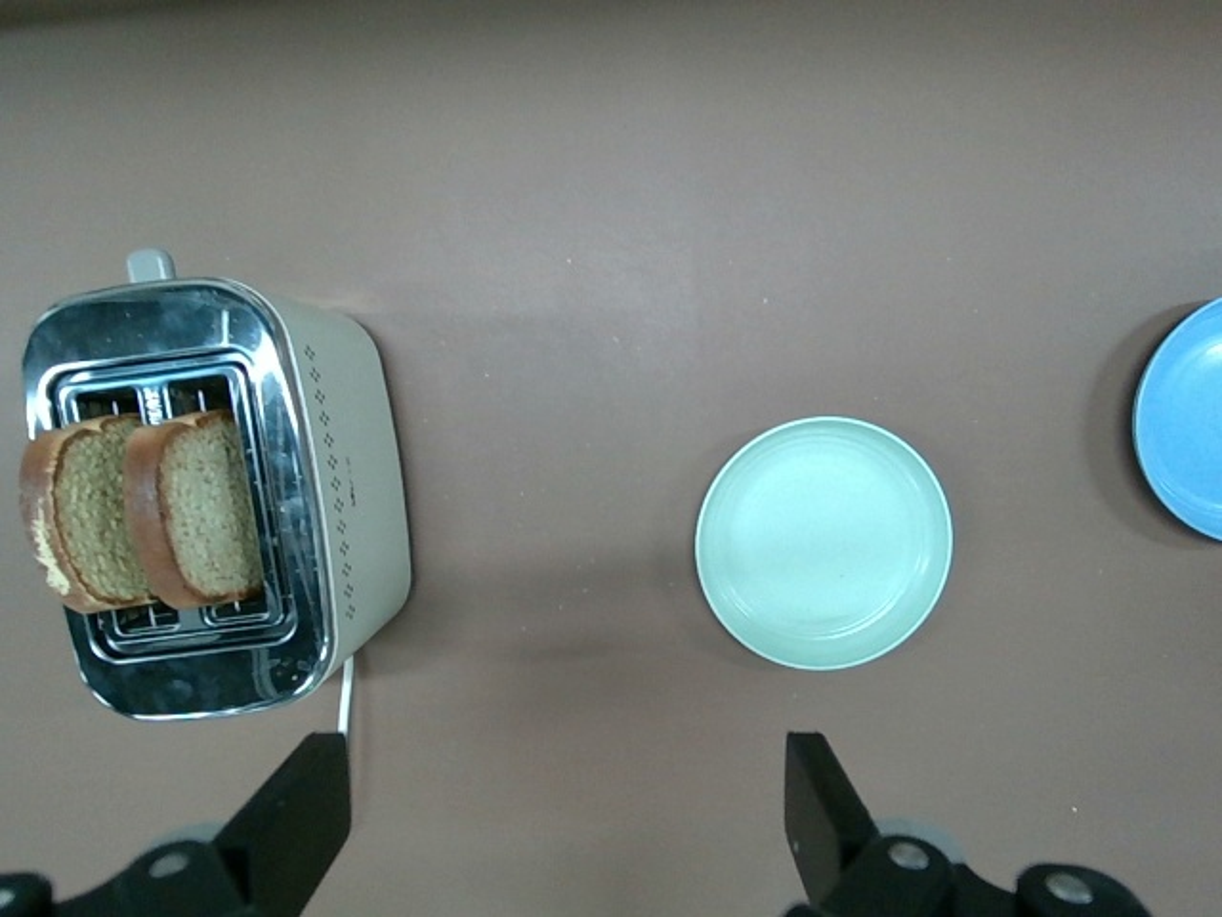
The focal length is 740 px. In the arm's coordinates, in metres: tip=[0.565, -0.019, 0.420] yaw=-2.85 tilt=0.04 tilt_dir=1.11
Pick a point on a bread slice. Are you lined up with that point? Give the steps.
Bread slice: pixel (193, 530)
Where the gripper would land: (618, 483)
Gap right in the image ≈ -0.219 m
Gap up in the image ≈ 0.008 m (as if seen from straight overhead; perspective puts the point's pixel below the landing spot)
Image right, in the arm's axes = (cos(yaw), sin(yaw)) = (cos(-2.85), sin(-2.85)) = (-0.958, -0.287)
Image up, in the arm's axes = (-sin(yaw), cos(yaw)) = (0.287, -0.958)
Move = gap right × image right + gap up × image up = -0.219 × (-0.958, -0.287) + 0.008 × (0.287, -0.958) = (0.212, 0.055) m
Goal = tip + move = (0.565, -0.019) + (0.212, 0.055) = (0.777, 0.036) m
Distance to move = √(0.212² + 0.055²) = 0.219 m
Lined up (within 0.02 m)? 0.219 ≥ 0.02, so no
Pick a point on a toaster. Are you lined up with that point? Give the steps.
Toaster: pixel (163, 344)
Where the gripper would land: (618, 483)
Gap right in the image ≈ -0.242 m
Gap up in the image ≈ 0.107 m
Image right, in the arm's axes = (cos(yaw), sin(yaw)) = (cos(-2.85), sin(-2.85)) = (-0.958, -0.287)
Image up, in the arm's axes = (-sin(yaw), cos(yaw)) = (0.287, -0.958)
Move = gap right × image right + gap up × image up = -0.242 × (-0.958, -0.287) + 0.107 × (0.287, -0.958) = (0.263, -0.033) m
Goal = tip + move = (0.565, -0.019) + (0.263, -0.033) = (0.828, -0.052) m
Distance to move = √(0.263² + (-0.033)²) = 0.265 m
Lined up (within 0.02 m)? 0.265 ≥ 0.02, so no
